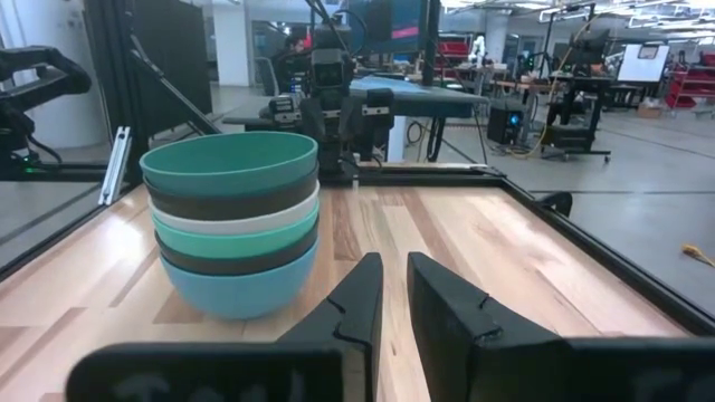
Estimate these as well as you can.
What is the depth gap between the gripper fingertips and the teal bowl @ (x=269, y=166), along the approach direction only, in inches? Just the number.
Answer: 6.4
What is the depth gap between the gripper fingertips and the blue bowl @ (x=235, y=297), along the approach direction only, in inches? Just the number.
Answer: 6.2
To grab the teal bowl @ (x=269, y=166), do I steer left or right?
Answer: left
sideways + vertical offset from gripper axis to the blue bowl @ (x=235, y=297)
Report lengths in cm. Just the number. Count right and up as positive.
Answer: (-11.3, -12.3)
